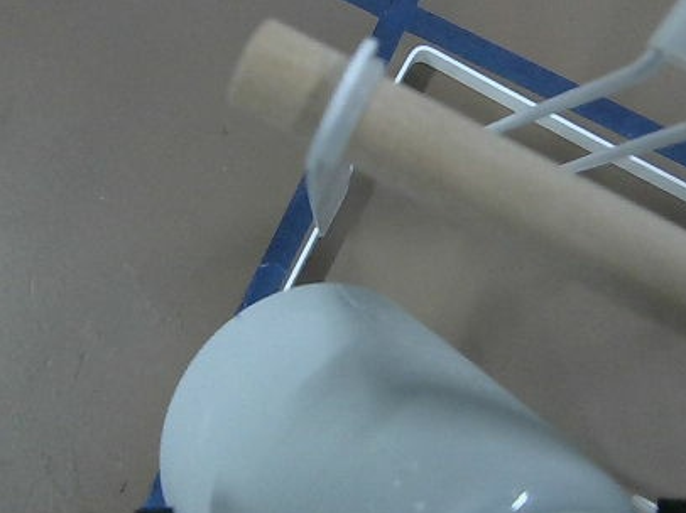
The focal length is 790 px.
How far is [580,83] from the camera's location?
0.28 m

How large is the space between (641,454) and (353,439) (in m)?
0.17

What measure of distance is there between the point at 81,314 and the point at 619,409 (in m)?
0.19

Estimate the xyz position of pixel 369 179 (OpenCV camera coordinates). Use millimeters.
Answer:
(9, -27, 277)

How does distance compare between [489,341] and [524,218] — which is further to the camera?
[489,341]

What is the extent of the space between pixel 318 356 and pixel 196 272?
0.12m

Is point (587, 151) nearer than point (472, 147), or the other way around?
point (472, 147)

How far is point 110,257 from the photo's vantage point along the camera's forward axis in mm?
277

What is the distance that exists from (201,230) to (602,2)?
0.546 feet

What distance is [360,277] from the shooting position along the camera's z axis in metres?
0.28

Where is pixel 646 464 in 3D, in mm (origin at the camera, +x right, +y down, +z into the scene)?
(106, 73, 275)

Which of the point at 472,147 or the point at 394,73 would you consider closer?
the point at 472,147

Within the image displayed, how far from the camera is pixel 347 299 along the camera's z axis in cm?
20.8

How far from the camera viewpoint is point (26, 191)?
0.28 metres

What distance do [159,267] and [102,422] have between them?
0.06 m

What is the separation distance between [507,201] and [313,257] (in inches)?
5.66

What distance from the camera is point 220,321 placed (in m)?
0.28

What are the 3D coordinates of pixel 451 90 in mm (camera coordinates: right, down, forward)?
(39, -59, 279)

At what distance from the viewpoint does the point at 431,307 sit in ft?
0.91

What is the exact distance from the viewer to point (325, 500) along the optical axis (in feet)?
0.44

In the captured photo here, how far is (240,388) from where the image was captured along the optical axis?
0.17 metres
